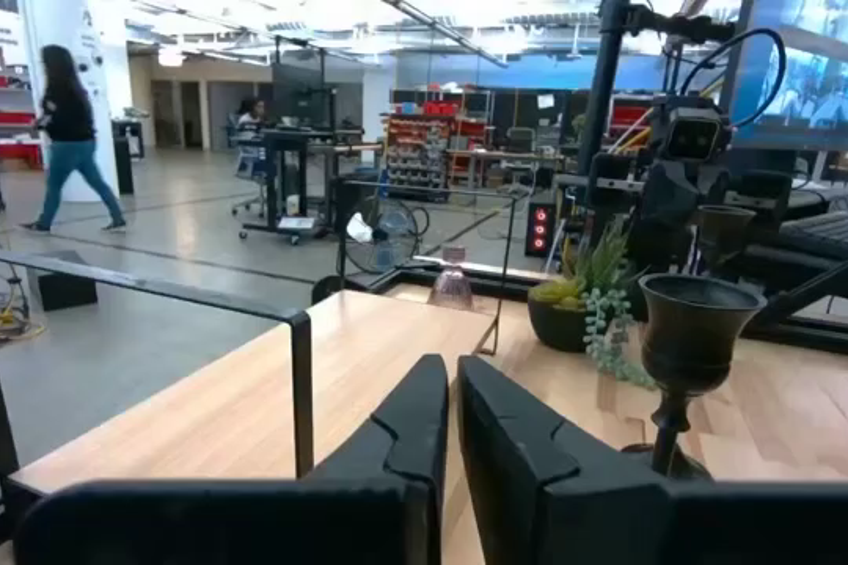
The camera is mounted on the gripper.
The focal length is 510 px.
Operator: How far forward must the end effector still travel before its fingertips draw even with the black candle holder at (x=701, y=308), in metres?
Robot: 0.177 m
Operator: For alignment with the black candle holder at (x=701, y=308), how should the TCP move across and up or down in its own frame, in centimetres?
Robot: right by 16.1 cm, down by 5.7 cm
